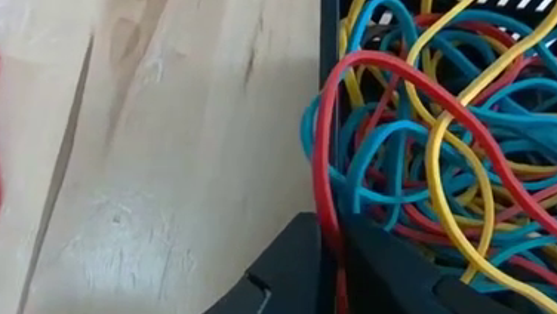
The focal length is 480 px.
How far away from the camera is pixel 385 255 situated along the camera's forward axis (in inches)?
3.29

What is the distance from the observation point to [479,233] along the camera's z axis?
11.9cm

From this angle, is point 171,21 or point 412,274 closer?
point 412,274

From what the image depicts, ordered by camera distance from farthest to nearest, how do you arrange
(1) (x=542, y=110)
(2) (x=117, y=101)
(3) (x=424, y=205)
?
(2) (x=117, y=101) → (1) (x=542, y=110) → (3) (x=424, y=205)

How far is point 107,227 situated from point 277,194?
0.180 ft

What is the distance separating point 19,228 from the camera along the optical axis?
0.150 m

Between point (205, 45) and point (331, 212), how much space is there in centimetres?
9.7

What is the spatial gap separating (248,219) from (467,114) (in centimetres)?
7.8

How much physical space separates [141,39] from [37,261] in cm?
8.0

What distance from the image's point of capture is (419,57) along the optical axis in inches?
5.67

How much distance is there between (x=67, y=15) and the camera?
6.66 inches

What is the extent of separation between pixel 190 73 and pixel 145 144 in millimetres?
29

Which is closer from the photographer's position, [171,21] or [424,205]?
[424,205]

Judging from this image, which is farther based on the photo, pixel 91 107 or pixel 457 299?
pixel 91 107

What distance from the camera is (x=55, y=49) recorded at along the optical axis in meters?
0.166

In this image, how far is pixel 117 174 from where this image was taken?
0.518 ft

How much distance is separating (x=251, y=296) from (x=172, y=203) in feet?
0.311

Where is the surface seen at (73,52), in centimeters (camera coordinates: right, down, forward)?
(-6.9, -3.5, 16.6)

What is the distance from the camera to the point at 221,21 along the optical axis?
0.576 ft

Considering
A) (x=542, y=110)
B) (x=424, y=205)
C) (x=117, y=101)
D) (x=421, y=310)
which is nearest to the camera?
(x=421, y=310)

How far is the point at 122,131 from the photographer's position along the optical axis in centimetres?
16.1

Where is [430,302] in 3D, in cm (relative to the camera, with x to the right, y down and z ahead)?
(2.1, 2.0, 6.7)

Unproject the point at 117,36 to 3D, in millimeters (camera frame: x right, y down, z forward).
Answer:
(-55, -42, 170)
